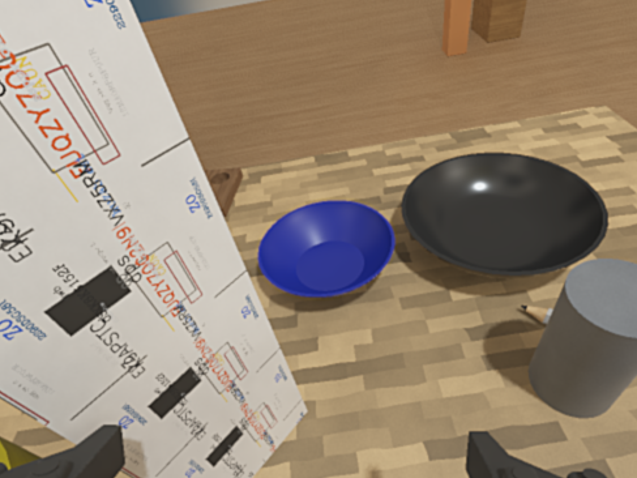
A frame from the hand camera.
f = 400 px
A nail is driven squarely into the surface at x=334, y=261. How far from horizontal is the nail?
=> 90 degrees
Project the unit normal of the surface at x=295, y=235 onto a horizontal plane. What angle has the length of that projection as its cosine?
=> 46 degrees
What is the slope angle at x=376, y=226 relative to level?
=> 50 degrees
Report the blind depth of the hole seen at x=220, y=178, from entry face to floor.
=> 8 mm
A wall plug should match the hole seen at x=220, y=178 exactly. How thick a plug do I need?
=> 19 mm
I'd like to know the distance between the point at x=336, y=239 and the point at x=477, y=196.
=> 119 mm
